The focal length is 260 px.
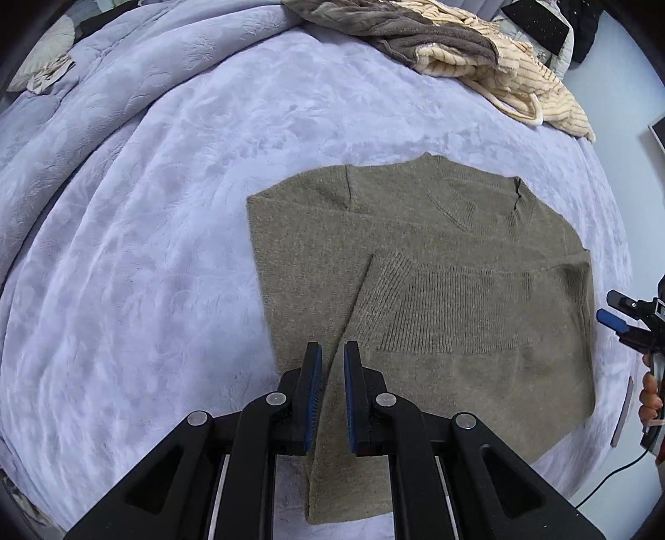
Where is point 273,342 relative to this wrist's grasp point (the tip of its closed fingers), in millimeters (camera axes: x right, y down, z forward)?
(-45, 11, 53)

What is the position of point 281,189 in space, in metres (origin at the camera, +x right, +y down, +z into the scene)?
(-0.046, -0.080, 0.207)

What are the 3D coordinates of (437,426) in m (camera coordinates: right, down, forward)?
(0.031, 0.043, 0.063)

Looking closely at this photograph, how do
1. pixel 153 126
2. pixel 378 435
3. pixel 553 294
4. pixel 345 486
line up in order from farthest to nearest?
1. pixel 553 294
2. pixel 153 126
3. pixel 345 486
4. pixel 378 435

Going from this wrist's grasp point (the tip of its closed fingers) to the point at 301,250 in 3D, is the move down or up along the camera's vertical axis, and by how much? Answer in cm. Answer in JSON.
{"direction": "up", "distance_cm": 6.0}

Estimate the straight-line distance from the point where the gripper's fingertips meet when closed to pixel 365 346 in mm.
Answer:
61

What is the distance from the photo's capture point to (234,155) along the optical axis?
20.9cm

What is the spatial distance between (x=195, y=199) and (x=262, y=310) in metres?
0.12

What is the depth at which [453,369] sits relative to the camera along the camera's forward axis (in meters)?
0.19

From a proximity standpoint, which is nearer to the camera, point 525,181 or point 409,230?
point 409,230

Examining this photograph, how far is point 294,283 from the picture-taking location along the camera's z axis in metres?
0.19

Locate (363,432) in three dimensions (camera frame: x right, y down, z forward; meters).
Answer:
(0.008, 0.043, 0.064)

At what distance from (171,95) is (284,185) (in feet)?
0.79

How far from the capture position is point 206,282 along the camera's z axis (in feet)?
0.61

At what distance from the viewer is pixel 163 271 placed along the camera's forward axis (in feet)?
0.59

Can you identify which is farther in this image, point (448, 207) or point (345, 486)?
point (448, 207)

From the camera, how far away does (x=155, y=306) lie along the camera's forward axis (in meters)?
0.17

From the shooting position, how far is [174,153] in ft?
0.65

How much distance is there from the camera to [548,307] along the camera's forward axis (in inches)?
8.62

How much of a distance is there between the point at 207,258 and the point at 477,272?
241 mm

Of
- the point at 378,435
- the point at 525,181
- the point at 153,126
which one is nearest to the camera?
the point at 378,435

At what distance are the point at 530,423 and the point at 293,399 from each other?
273mm

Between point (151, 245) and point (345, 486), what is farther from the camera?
point (151, 245)

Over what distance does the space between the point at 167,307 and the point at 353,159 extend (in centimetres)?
21.6

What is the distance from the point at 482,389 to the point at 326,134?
286mm

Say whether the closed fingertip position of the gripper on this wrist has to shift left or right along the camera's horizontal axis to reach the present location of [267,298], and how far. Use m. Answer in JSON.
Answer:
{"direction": "left", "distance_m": 0.050}

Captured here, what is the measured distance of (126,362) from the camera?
0.16 meters
